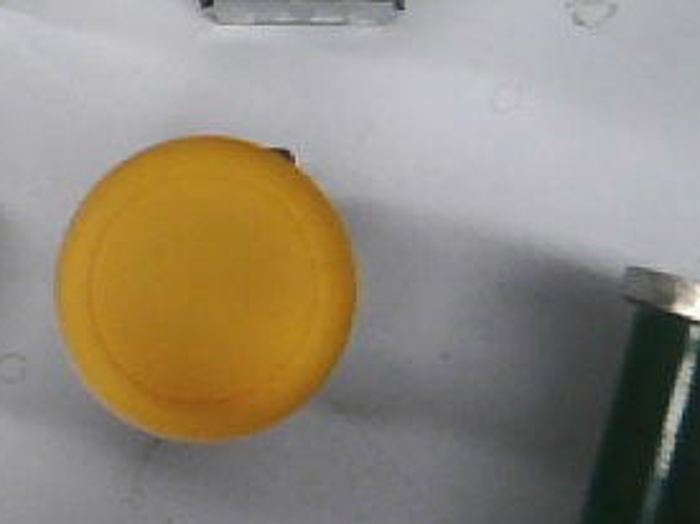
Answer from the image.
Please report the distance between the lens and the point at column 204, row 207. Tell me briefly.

The point at column 204, row 207 sits about 158 millimetres away.

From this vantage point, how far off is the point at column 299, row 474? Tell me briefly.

Depth: 233 millimetres.

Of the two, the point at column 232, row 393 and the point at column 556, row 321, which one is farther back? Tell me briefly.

Farther: the point at column 556, row 321

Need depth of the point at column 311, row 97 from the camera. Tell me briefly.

Roughly 233 millimetres from the viewpoint.

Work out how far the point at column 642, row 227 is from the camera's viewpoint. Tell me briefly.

The point at column 642, row 227 sits about 237 millimetres away.

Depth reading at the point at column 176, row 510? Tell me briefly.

Roughly 231 millimetres from the viewpoint.

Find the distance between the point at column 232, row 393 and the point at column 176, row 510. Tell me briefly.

roughly 80 millimetres

